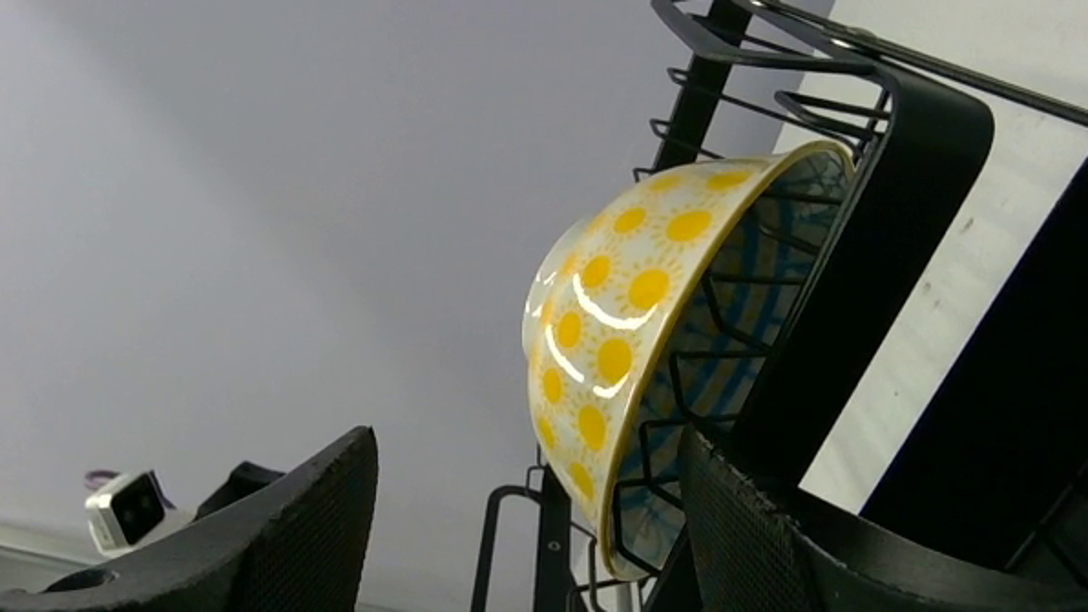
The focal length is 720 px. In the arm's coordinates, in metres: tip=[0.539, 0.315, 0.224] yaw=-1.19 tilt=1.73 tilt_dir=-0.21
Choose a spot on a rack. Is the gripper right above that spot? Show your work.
Rack: pixel (893, 234)
Spot straight below the gripper: (593, 433)
Offset right in the picture ≈ 0.057 m
Offset up in the picture ≈ -0.012 m (measured in the arm's xy plane; from this camera angle, the point appears above the landing spot)
Picture right, in the arm's axes = (cos(yaw), sin(yaw)) = (cos(-1.19), sin(-1.19)) = (0.372, -0.928)
Picture up, in the arm's axes = (-sin(yaw), cos(yaw)) = (0.928, 0.372)
Move = offset right · picture right + offset up · picture up = 0.057 · (0.372, -0.928) + (-0.012) · (0.928, 0.372) = (0.010, -0.057) m
Target = tip + move = (0.539, 0.315) + (0.010, -0.057) = (0.549, 0.258) m
Distance to move = √(0.010² + (-0.057)²) = 0.058 m
Lined up (within 0.02 m)? 0.058 ≥ 0.02, so no
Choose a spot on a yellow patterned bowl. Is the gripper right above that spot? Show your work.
Yellow patterned bowl: pixel (634, 346)
Spot straight below the gripper: (593, 433)
Offset right in the picture ≈ 0.021 m
Offset up in the picture ≈ -0.002 m
Picture right, in the arm's axes = (cos(yaw), sin(yaw)) = (cos(-1.19), sin(-1.19)) = (0.372, -0.928)
Picture up, in the arm's axes = (-sin(yaw), cos(yaw)) = (0.928, 0.372)
Move = offset right · picture right + offset up · picture up = 0.021 · (0.372, -0.928) + (-0.002) · (0.928, 0.372) = (0.006, -0.020) m
Target = tip + move = (0.539, 0.315) + (0.006, -0.020) = (0.545, 0.295) m
Distance to move = √(0.006² + (-0.020)²) = 0.021 m
Lined up (within 0.02 m)? 0.021 ≥ 0.02, so no
